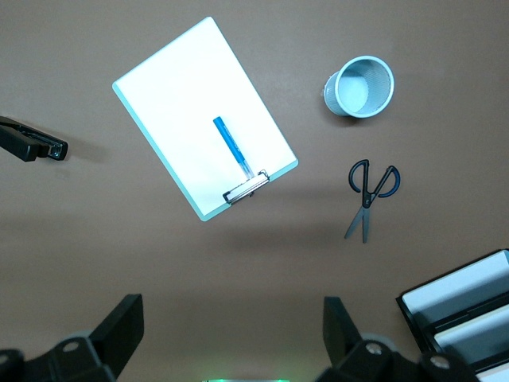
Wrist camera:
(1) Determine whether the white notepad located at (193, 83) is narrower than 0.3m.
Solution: Yes.
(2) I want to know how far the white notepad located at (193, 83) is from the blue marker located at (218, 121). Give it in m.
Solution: 0.084
